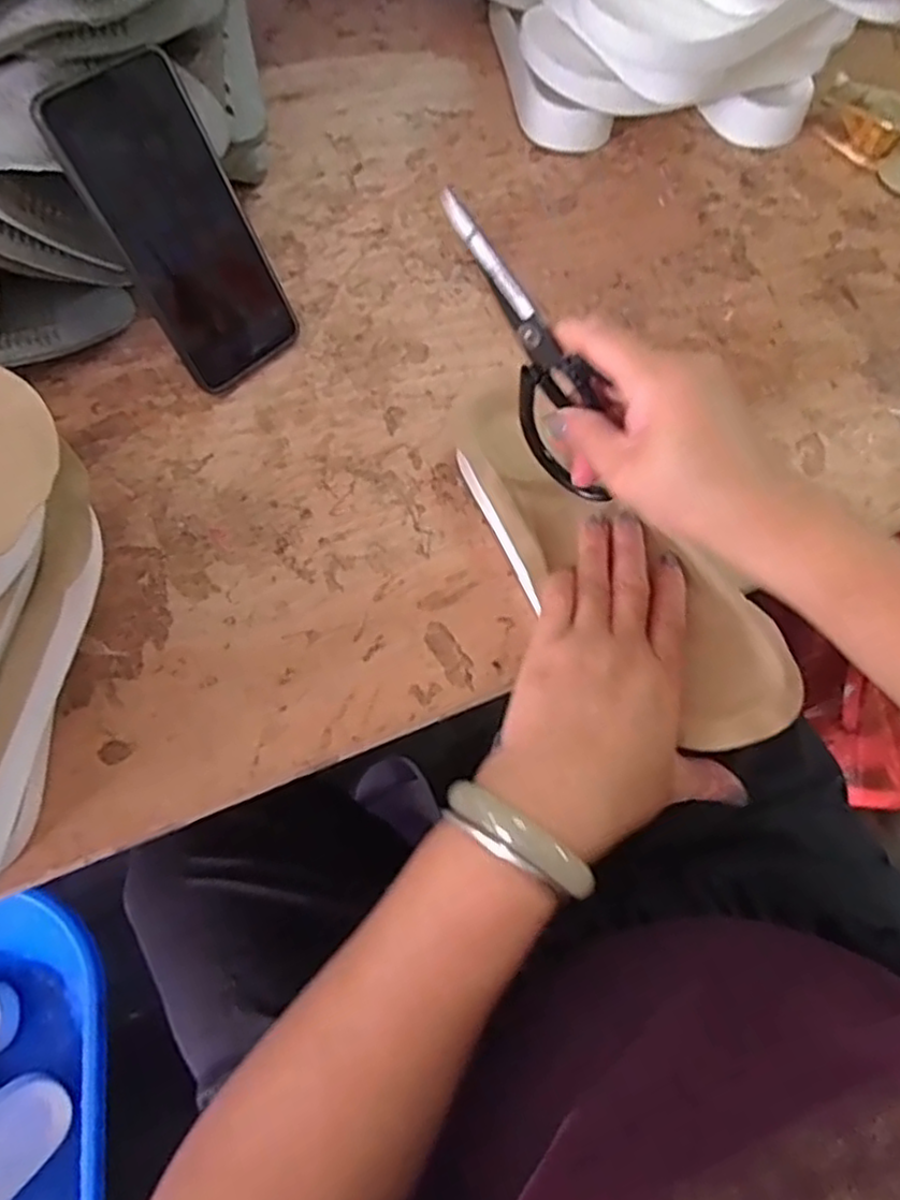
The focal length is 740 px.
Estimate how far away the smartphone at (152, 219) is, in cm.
41.8
